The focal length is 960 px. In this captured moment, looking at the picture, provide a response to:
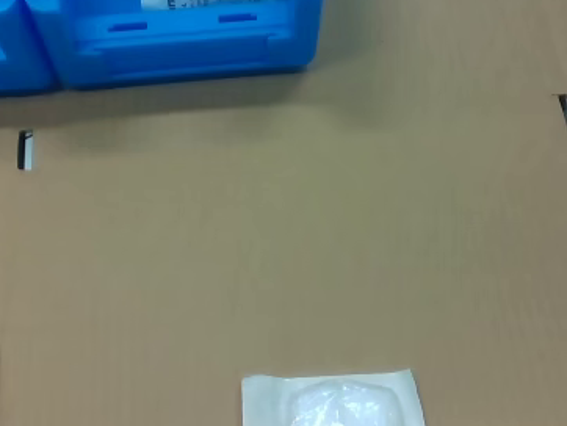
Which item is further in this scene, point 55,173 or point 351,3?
point 351,3

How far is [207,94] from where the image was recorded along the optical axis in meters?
0.570

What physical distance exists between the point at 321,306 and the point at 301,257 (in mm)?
30

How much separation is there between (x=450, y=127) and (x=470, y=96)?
0.089 ft

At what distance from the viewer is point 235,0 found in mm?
555

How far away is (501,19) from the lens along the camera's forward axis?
603 mm

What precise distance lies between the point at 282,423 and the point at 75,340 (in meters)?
0.113

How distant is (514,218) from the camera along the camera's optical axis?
0.532 m

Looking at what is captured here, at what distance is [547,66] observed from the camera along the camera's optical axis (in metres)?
0.585

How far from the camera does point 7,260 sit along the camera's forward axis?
0.512 meters

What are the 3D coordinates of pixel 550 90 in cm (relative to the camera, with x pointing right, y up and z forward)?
(15.9, 7.3, 57.6)

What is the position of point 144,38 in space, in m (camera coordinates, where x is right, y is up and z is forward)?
(-0.075, 0.095, 0.520)

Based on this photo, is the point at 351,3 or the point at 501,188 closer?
the point at 501,188

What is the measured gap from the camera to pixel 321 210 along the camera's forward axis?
53.2cm

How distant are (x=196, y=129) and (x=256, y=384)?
15.8cm

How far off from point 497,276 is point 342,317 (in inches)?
3.39

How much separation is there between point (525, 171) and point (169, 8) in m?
0.224

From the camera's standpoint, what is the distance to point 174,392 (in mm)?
480

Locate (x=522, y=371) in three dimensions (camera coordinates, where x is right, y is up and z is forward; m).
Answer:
(0.119, -0.079, 0.489)

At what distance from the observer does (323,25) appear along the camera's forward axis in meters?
0.597

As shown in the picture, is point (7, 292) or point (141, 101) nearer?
point (7, 292)
